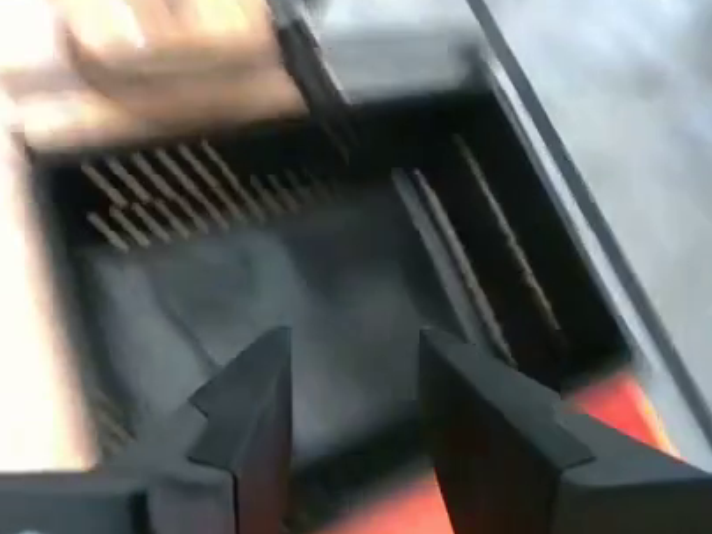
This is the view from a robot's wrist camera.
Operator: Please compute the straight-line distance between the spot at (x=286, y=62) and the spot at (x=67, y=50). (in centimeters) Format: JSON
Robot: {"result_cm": 15.7}
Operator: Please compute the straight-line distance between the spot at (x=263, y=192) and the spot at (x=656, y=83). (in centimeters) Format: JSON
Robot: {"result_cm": 201.0}
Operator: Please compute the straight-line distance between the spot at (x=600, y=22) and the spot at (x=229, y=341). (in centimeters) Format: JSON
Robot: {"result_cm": 210.0}
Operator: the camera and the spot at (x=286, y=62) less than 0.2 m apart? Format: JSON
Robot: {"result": false}
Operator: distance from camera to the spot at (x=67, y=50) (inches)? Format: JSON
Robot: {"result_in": 15.0}
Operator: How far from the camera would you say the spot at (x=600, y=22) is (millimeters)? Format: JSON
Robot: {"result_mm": 2032}
